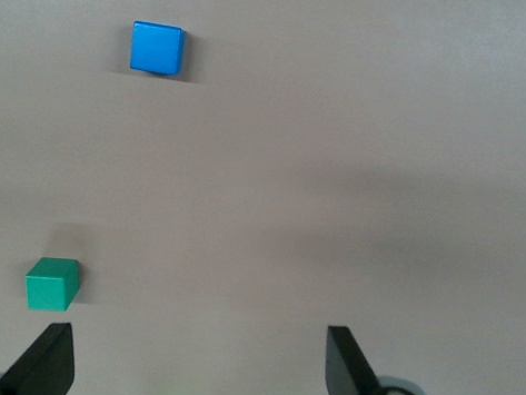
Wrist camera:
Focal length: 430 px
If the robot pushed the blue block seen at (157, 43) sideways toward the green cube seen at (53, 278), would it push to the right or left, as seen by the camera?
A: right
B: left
B
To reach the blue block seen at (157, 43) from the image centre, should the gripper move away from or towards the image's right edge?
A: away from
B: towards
A
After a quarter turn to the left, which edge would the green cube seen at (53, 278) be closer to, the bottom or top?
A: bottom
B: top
A
